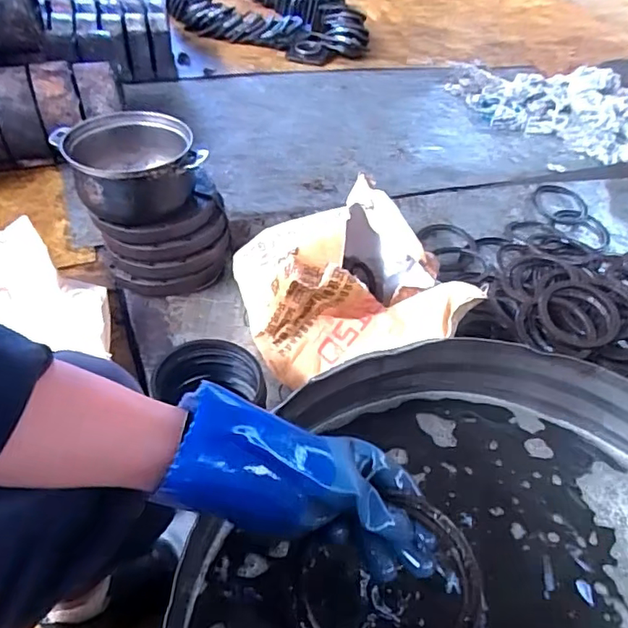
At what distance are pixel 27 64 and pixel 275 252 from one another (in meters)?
0.707

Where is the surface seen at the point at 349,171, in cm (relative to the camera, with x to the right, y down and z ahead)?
(9.1, -35.8, 136.9)

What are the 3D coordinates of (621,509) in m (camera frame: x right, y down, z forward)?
(0.312, 0.199, 0.527)

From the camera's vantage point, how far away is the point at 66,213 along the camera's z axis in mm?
1188

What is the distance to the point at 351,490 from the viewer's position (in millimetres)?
375

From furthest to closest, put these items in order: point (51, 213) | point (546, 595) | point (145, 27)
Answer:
point (145, 27), point (51, 213), point (546, 595)

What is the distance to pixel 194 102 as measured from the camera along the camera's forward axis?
151.1 centimetres

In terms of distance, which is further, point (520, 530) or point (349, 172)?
point (349, 172)

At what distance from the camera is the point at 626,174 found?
53.85 inches

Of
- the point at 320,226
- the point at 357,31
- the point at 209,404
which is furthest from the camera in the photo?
the point at 357,31

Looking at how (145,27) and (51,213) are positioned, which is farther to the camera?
(145,27)

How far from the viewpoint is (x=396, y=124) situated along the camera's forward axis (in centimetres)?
150.9

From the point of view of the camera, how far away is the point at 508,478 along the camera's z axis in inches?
21.46

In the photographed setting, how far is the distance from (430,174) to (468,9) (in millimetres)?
1048

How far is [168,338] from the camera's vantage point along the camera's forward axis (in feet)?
3.172

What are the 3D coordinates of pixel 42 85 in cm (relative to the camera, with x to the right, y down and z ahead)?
(-57.7, -48.6, 118.3)

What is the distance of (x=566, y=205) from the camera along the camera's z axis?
1.249 meters

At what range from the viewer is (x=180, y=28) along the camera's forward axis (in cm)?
187.5

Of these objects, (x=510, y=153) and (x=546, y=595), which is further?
(x=510, y=153)

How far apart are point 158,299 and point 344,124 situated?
2.467 ft

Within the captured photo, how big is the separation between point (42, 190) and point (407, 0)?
4.976 feet

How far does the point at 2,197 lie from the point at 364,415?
1023 millimetres

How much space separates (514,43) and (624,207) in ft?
3.091
